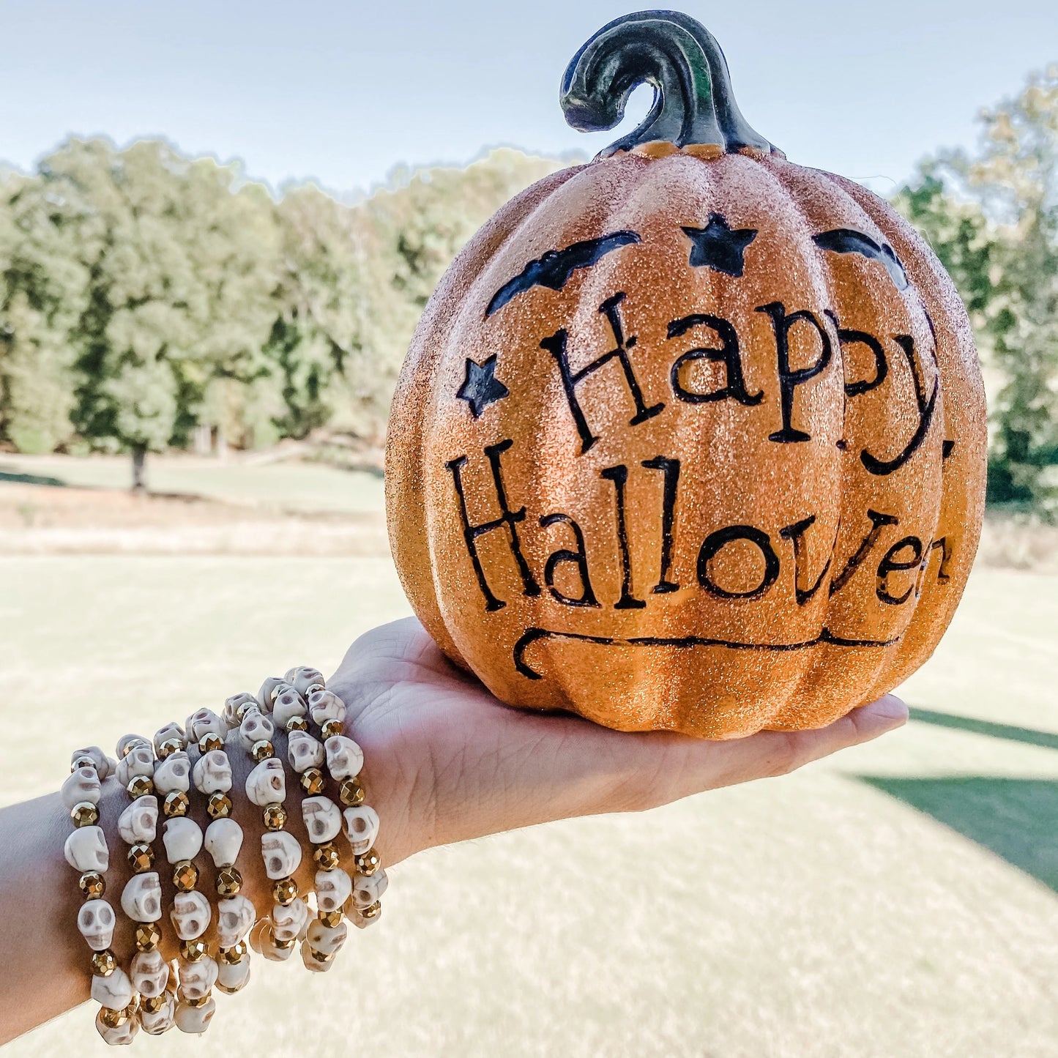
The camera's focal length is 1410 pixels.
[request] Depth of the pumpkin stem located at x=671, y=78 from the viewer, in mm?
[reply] 414 millimetres
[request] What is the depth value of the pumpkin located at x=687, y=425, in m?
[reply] 0.367 metres
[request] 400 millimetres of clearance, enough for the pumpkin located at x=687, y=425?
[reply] Yes
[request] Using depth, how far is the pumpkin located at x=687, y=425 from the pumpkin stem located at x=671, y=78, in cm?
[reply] 11.5 centimetres
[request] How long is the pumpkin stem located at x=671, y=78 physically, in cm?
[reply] 6.4 centimetres
